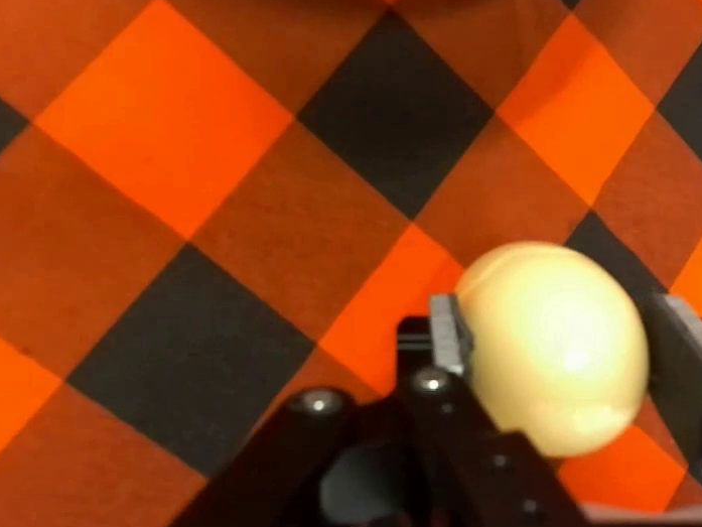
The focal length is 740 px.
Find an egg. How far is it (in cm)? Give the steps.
Position in the image: (560, 350)
Endpoints: (536, 241), (575, 456)
Span in pixels = √((575 − 536)² + (456 − 241)²) = 219 px
Real span ≈ 4.8 cm
Depth = focal length × real span ÷ span in pixels = 740 × 4.8 ÷ 219 = 16.2 cm
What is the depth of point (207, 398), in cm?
17.0
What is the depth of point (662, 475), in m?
0.225
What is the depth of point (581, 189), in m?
0.215
